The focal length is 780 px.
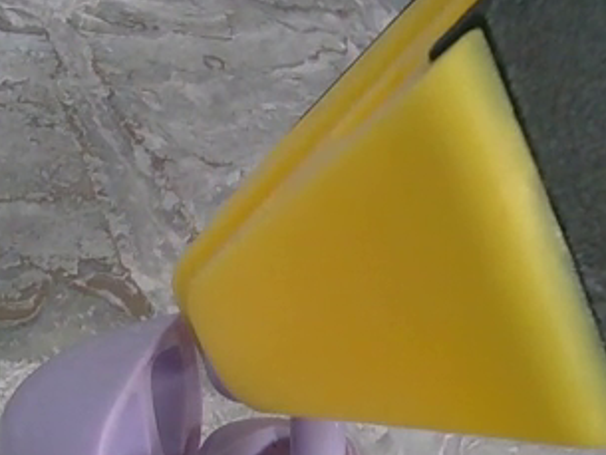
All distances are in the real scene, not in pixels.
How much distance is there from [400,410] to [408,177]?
0.86 inches

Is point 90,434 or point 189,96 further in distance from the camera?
point 189,96

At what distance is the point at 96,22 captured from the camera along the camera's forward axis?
0.381 metres

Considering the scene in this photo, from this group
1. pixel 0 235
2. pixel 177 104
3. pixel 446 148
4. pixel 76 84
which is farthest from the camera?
pixel 177 104

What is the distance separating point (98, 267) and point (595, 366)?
0.771ft

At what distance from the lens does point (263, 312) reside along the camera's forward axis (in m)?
0.075

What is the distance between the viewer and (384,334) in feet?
0.226

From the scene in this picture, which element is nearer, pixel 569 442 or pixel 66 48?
pixel 569 442

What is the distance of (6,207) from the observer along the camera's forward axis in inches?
10.72

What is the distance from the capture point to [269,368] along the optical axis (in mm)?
76

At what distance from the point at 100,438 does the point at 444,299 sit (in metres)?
0.031

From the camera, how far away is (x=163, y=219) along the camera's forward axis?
0.314m

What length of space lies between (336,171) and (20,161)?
25.1 centimetres

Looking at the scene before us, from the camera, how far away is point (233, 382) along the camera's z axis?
3.14 inches

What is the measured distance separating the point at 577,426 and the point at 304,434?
1.30 inches

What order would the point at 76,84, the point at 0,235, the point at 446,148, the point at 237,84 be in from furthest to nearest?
1. the point at 237,84
2. the point at 76,84
3. the point at 0,235
4. the point at 446,148

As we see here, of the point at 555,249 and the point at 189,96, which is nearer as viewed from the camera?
the point at 555,249

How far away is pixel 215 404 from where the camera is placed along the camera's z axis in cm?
26.3

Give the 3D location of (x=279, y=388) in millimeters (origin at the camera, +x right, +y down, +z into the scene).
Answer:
(-2, 16, 77)

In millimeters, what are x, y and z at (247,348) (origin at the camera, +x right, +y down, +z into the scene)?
(-6, 12, 77)

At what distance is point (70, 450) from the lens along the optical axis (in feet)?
0.209

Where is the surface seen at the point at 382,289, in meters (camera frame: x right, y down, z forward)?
(0.007, 0.005, 0.067)
